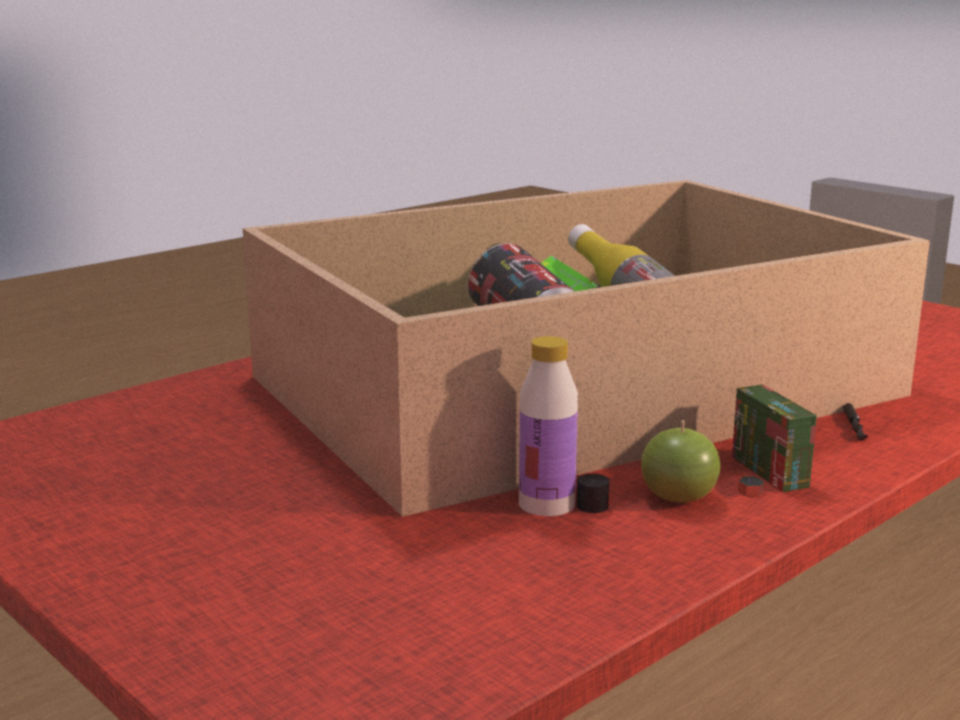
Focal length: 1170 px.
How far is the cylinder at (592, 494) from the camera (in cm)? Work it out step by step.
True span: about 3.3 cm
Opposite edges: (592, 473), (592, 512)
Span in pixels = 512 - 473 = 39 px
Distance from the camera = focal length * true span / span in pixels = 1170 * 3.3 / 39 = 99.0 cm
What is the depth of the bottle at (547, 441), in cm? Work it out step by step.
True span: about 15.2 cm
Opposite edges: (545, 515), (550, 336)
Span in pixels = sqrt((550 - 545)^2 + (515 - 336)^2) = 179 px
Distance from the camera = focal length * true span / span in pixels = 1170 * 15.2 / 179 = 99.4 cm
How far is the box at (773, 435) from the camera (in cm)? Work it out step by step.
True span: about 8.0 cm
Opposite edges: (769, 482), (777, 393)
Span in pixels = sqrt((777 - 769)^2 + (482 - 393)^2) = 89 px
Distance from the camera = focal length * true span / span in pixels = 1170 * 8.0 / 89 = 105.2 cm
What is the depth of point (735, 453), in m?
1.097
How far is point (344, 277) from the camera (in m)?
1.328
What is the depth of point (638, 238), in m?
1.511
